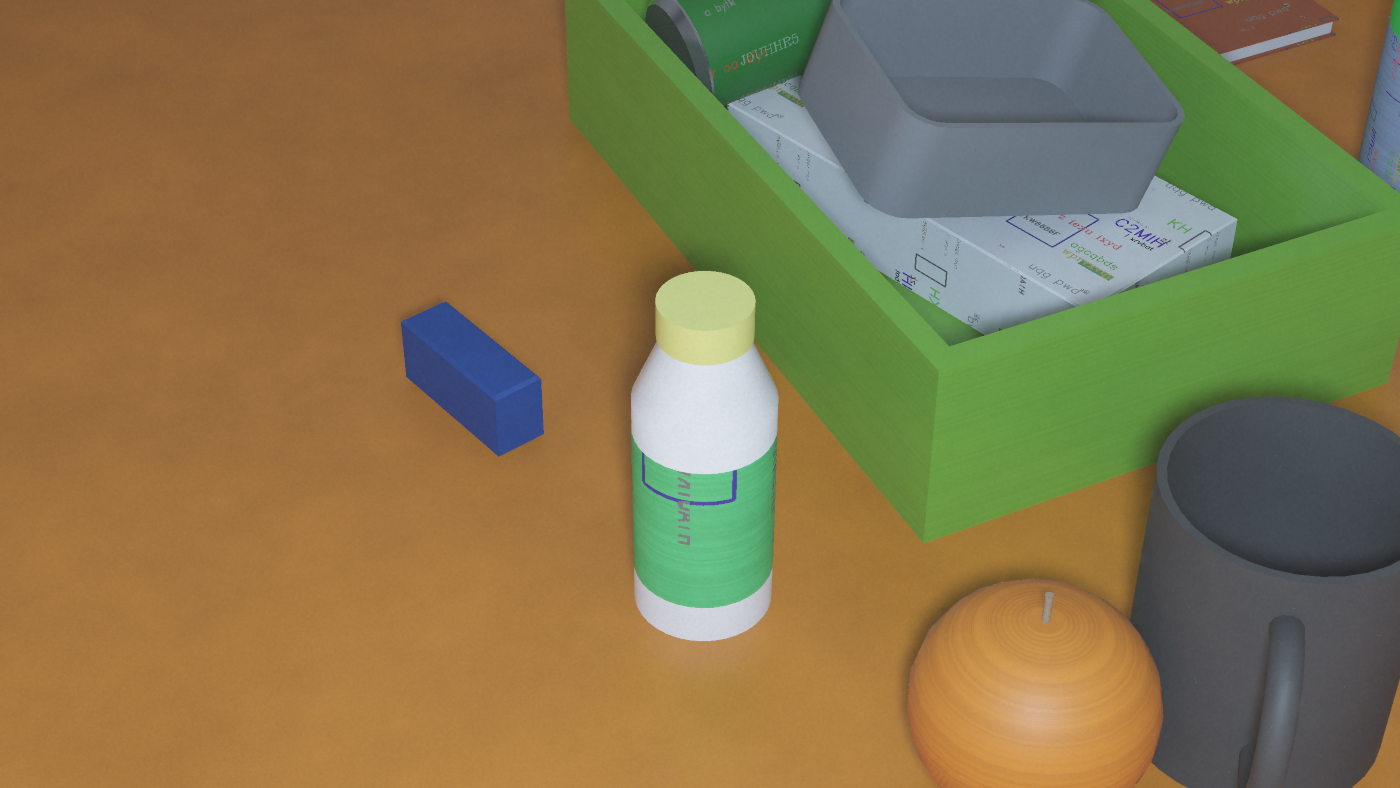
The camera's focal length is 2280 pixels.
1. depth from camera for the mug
64.0 cm
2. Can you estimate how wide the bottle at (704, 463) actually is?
4.5 cm
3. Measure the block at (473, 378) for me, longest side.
6.5 cm
